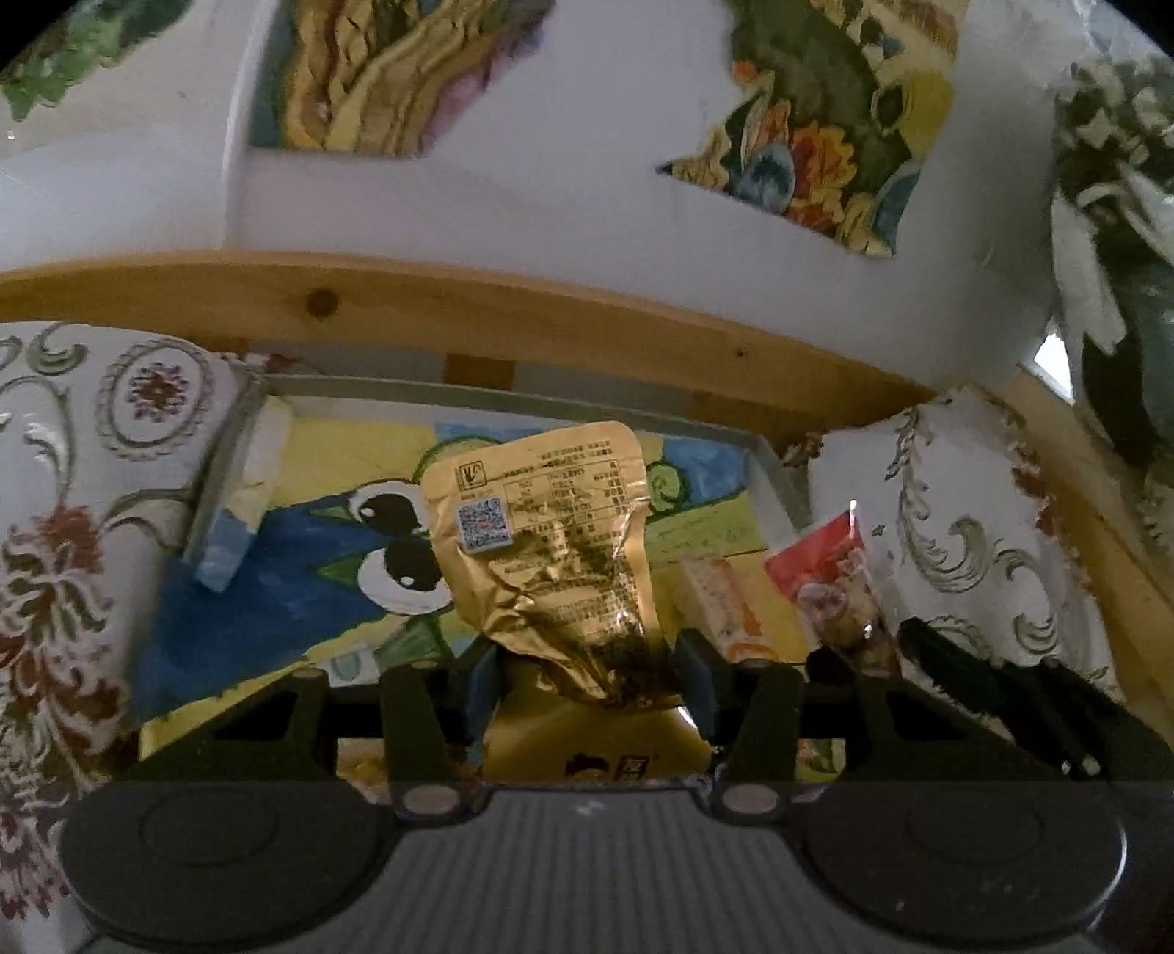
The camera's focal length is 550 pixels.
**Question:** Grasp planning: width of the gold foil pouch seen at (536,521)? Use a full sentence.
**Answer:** The span of the gold foil pouch seen at (536,521) from edge to edge is 5.3 cm.

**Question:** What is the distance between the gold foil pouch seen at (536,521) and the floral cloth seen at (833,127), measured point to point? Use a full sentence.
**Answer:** The distance from the gold foil pouch seen at (536,521) to the floral cloth seen at (833,127) is 42.1 cm.

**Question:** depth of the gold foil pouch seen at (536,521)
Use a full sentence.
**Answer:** Relative to the camera, the gold foil pouch seen at (536,521) sits at a depth of 14.3 cm.

